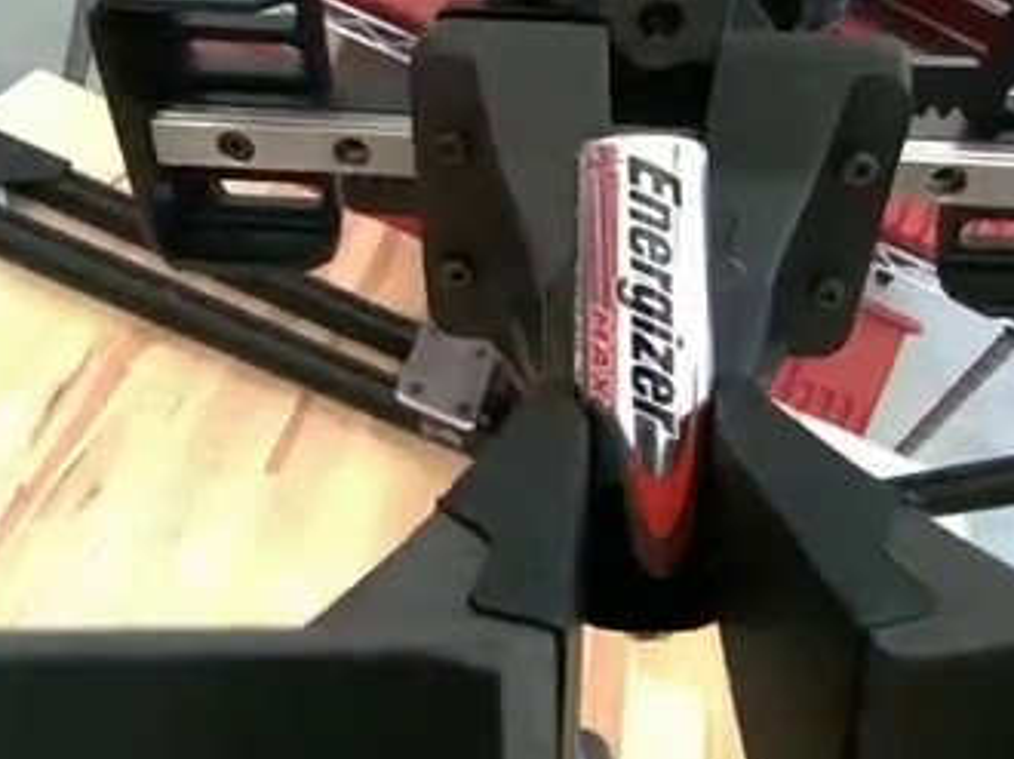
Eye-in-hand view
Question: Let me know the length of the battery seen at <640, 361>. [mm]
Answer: 42 millimetres, roughly.

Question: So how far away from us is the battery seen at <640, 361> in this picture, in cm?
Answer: About 9.6 centimetres.

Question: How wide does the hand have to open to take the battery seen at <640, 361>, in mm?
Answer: Roughly 13 millimetres.

